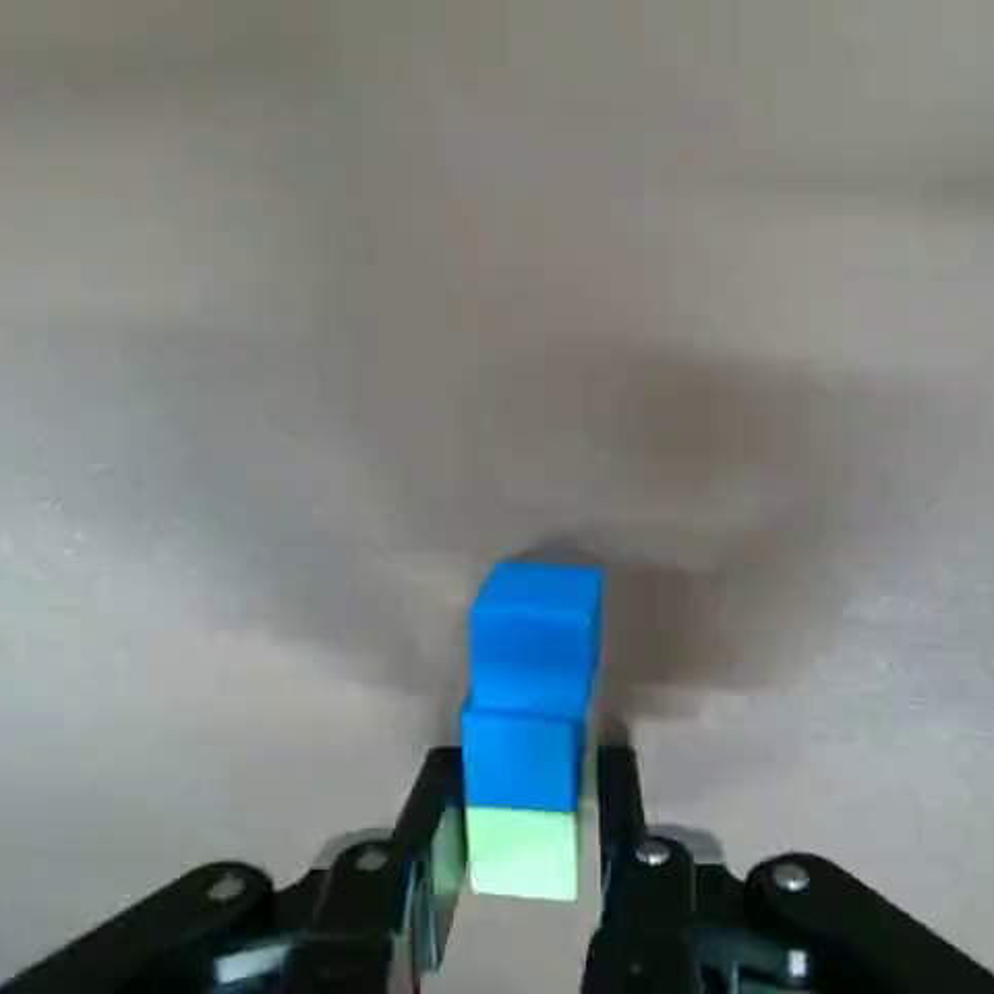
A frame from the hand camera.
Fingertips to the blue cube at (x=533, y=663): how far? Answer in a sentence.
The blue cube at (x=533, y=663) is located 4.0 cm from the end effector's fingertips.
